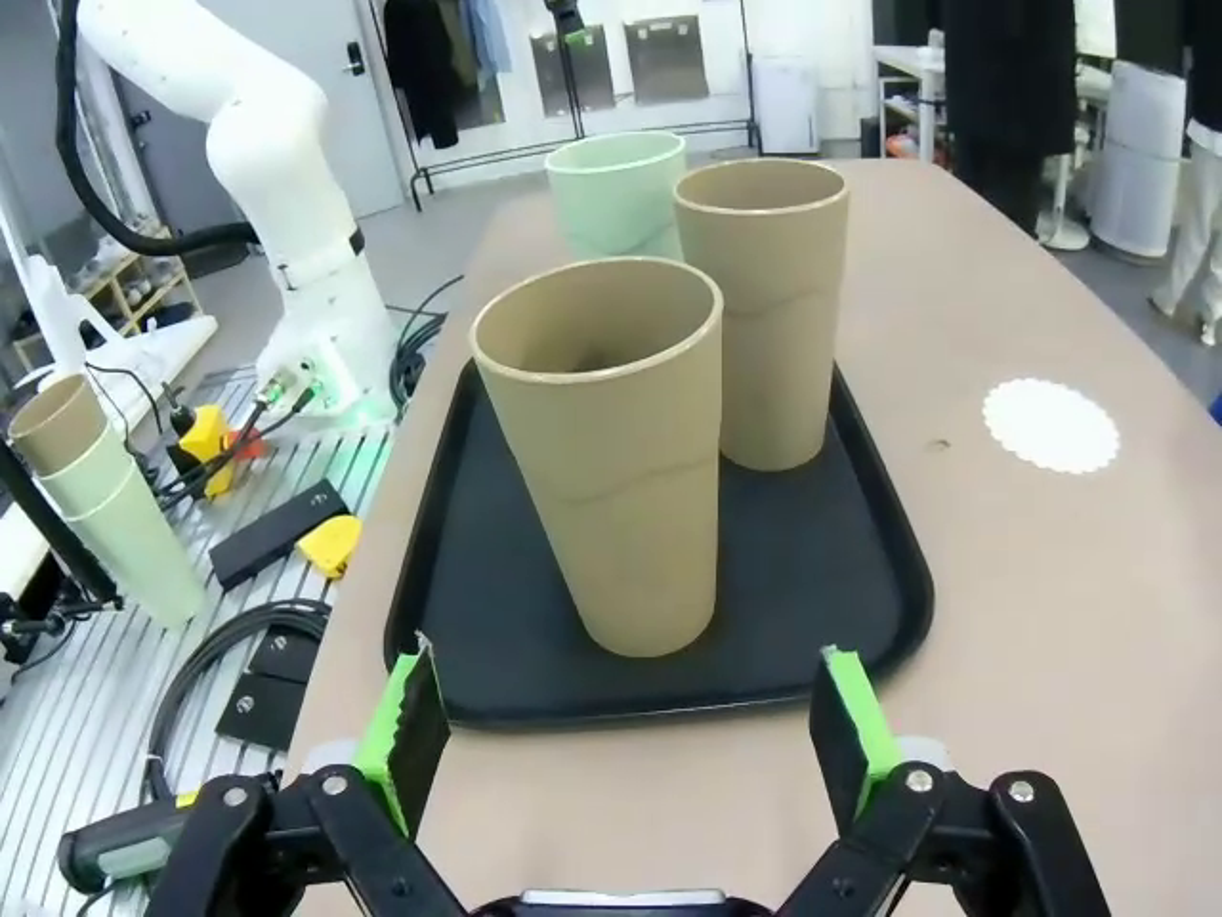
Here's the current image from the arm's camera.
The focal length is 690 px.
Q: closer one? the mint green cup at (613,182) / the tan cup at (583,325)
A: The tan cup.
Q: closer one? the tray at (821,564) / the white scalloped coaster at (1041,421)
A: The tray.
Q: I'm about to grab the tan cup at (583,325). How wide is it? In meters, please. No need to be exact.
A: About 0.07 m.
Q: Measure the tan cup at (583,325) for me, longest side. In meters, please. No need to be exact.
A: About 0.16 m.
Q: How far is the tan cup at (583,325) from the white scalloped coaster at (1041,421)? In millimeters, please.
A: About 311 mm.
